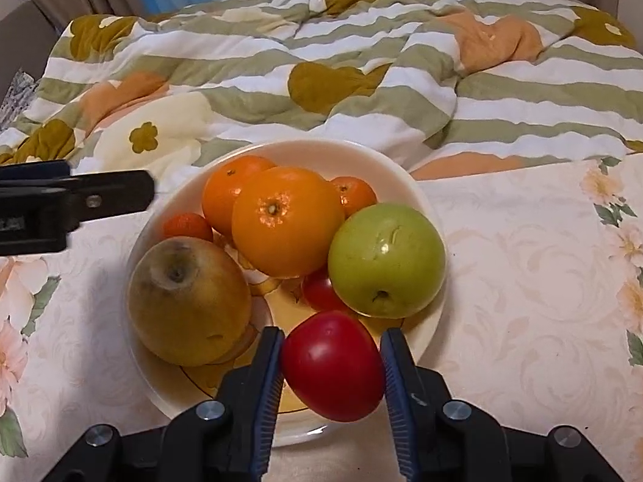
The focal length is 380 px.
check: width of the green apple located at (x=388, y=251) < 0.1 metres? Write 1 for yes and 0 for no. 1
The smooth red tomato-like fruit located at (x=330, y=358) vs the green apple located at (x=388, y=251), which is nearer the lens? the smooth red tomato-like fruit
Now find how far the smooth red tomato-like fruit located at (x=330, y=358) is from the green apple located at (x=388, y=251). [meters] roughly 0.066 metres
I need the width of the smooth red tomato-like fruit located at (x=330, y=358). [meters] Around 0.028 metres across.
